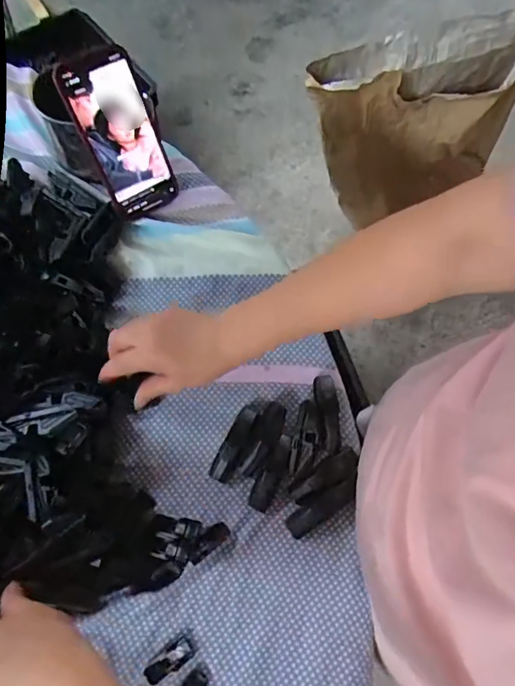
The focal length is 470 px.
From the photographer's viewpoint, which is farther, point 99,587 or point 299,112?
point 299,112

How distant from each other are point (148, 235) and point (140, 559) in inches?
13.37

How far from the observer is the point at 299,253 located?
151.0 centimetres

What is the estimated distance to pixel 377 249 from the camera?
1.155ft

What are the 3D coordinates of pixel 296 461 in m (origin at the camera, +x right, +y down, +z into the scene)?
(0.037, 0.112, 0.444)

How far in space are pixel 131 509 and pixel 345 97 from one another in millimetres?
936

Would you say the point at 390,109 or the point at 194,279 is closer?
the point at 194,279

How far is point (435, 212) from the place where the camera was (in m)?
0.333

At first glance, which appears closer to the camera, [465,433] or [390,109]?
[465,433]

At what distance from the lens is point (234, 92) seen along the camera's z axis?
5.576 ft

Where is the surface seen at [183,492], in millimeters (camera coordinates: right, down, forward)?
(-69, 140, 440)

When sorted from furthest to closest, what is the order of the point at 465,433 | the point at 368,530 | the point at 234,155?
the point at 234,155, the point at 368,530, the point at 465,433

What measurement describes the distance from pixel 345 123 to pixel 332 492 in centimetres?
90.0

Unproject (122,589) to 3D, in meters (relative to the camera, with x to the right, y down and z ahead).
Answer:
(-0.116, 0.212, 0.404)

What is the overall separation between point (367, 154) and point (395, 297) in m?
0.912

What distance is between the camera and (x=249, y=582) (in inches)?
16.38

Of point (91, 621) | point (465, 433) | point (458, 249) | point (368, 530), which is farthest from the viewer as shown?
point (91, 621)

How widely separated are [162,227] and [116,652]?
41.8 centimetres

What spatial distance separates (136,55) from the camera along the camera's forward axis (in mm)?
2098

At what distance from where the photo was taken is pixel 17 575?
15.14 inches

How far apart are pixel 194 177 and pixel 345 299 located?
0.304 m

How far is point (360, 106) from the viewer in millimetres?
1025

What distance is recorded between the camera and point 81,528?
0.404 metres
